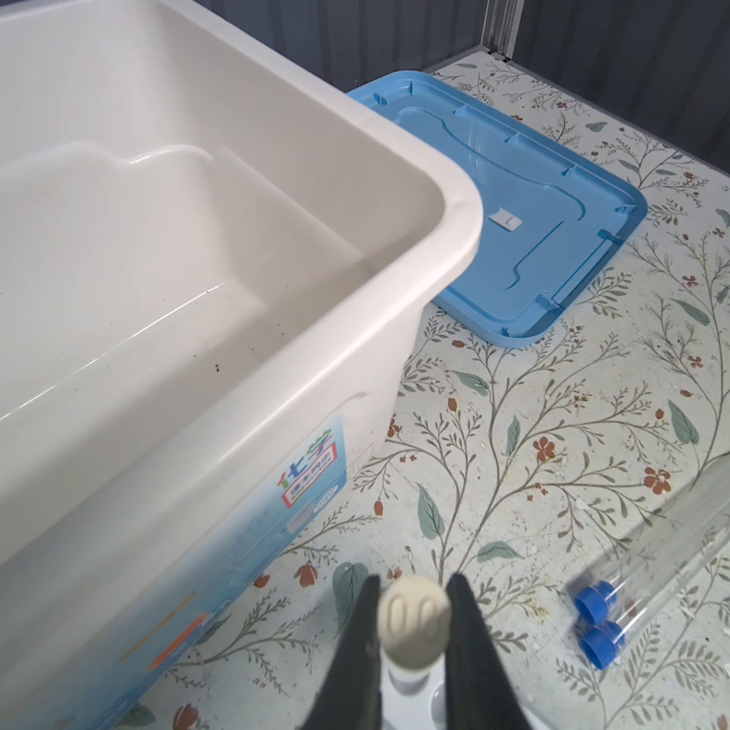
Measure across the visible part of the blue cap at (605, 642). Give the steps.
True span ≈ 2.3 cm
Edges: (587, 657), (621, 630)
Span in the image = √((621 − 587)² + (657 − 630)²) = 43 px
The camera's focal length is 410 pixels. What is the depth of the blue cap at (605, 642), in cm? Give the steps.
Distance from the camera = focal length × true span / span in the image = 410 × 2.3 / 43 = 21.9 cm
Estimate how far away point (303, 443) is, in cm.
14.8
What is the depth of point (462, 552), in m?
0.242
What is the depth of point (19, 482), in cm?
24.1
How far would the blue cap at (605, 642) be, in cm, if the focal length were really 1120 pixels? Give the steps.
Distance from the camera = focal length × true span / span in the image = 1120 × 2.3 / 43 = 59.9 cm
